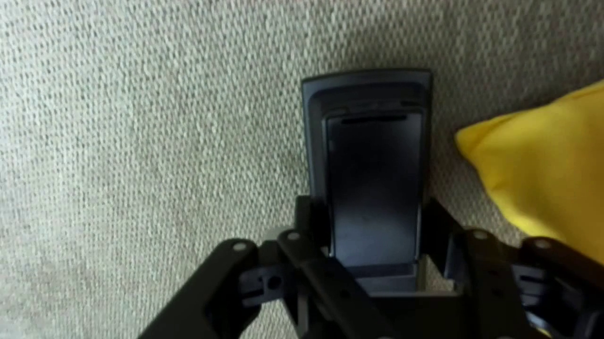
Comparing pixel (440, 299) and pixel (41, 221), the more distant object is pixel (41, 221).
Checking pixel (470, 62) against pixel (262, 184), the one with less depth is pixel (470, 62).
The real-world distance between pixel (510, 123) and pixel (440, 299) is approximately 8.8 cm.
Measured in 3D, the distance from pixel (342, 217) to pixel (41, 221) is 16.9 cm.
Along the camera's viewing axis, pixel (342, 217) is 14.4 cm out.
